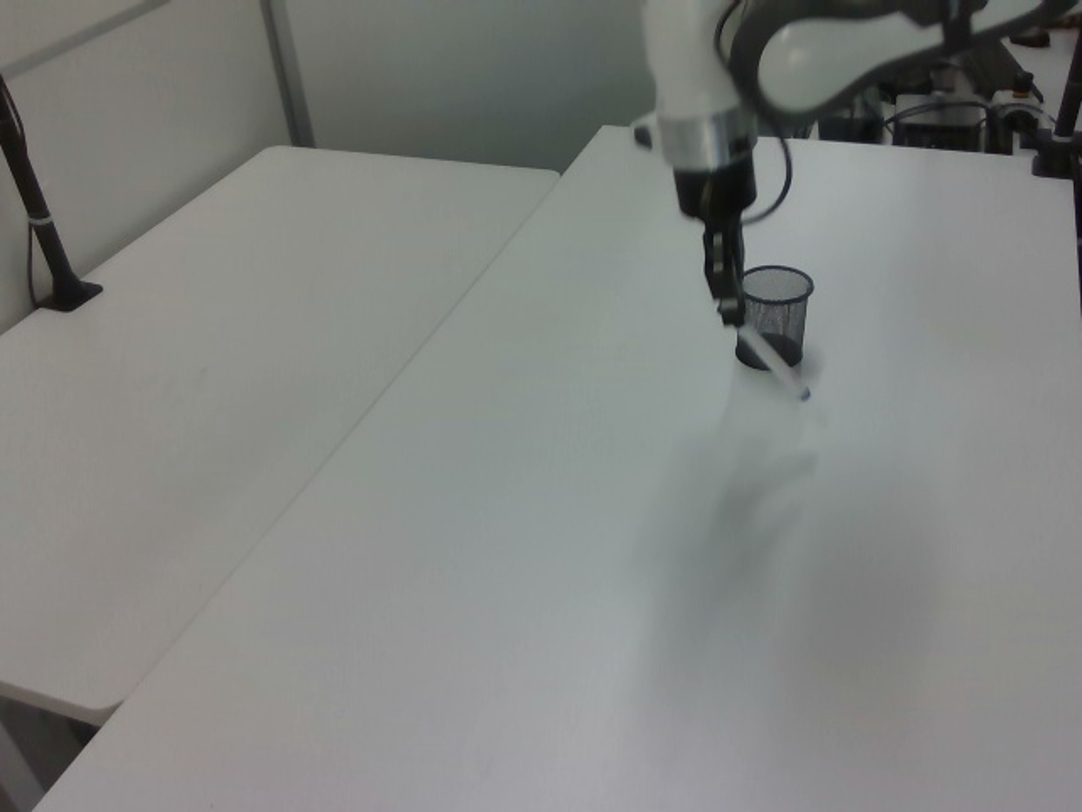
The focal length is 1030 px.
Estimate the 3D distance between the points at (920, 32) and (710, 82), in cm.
18.2
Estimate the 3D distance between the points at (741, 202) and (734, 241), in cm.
4.6
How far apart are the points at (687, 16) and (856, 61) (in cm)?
15.4
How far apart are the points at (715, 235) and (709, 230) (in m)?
0.009
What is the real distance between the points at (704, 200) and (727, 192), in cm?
2.3
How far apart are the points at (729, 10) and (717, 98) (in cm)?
7.1
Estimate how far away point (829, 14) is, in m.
0.762
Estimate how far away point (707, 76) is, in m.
0.880
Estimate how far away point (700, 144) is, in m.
0.912
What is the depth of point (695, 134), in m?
0.908
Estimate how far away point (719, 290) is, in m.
1.002
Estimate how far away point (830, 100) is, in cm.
79.3
